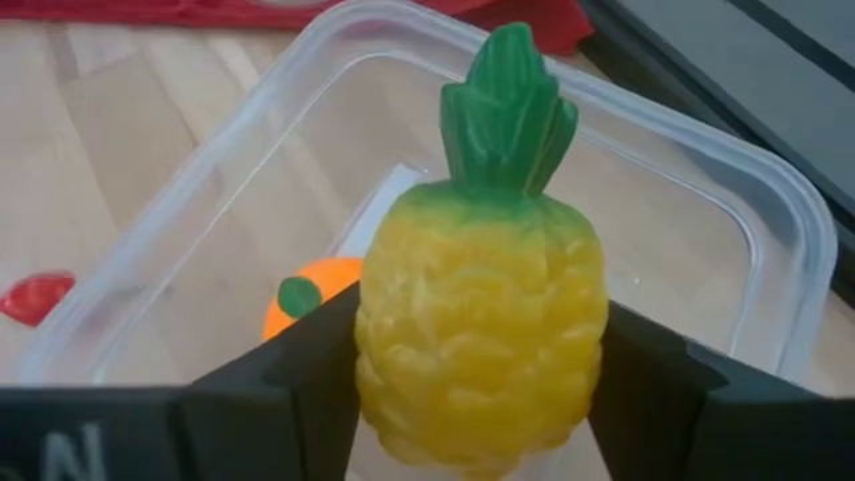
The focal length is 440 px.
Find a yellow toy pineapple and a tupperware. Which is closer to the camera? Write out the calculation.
Yellow toy pineapple: pixel (481, 334), depth ~ 6.9 cm
Tupperware: pixel (748, 201), depth ~ 13.0 cm
Compare the depths: 6.9 < 13.0
Closer to the camera: yellow toy pineapple
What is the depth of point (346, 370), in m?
0.08
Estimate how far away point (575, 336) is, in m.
0.07
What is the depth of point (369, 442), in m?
0.16
